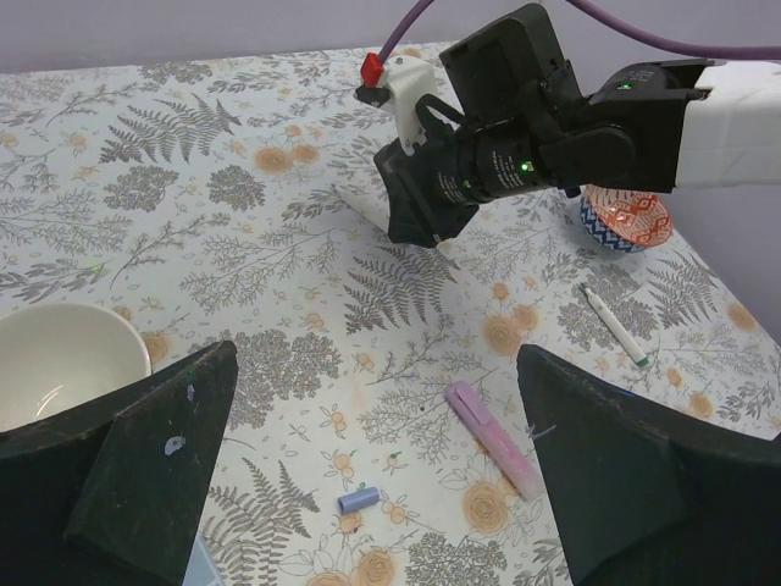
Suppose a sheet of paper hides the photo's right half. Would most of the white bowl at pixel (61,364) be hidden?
no
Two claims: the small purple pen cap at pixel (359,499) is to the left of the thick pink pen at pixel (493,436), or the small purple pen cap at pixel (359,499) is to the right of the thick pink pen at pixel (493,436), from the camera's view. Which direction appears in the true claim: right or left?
left
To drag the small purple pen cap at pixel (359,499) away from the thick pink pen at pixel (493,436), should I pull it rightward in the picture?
no
